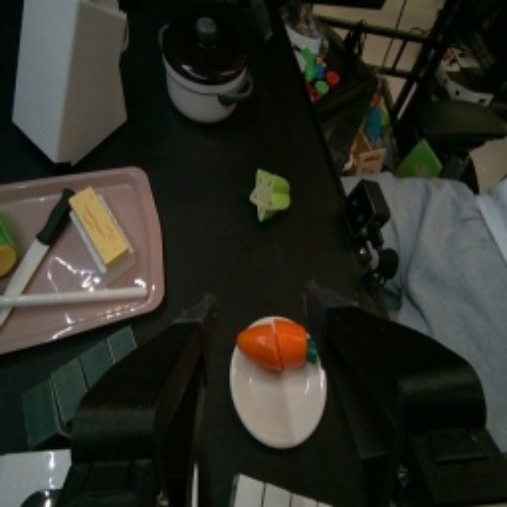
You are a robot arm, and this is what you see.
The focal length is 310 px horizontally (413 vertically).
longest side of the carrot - 56 mm
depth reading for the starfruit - 314 mm
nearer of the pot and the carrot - the carrot
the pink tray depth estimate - 253 mm
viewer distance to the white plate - 251 mm
